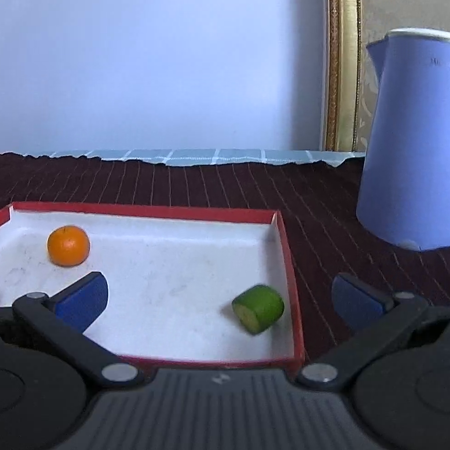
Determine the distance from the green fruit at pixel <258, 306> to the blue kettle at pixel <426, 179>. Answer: 0.219 m
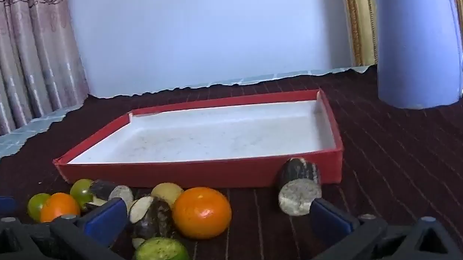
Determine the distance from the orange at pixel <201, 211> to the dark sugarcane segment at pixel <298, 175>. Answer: 0.073 m
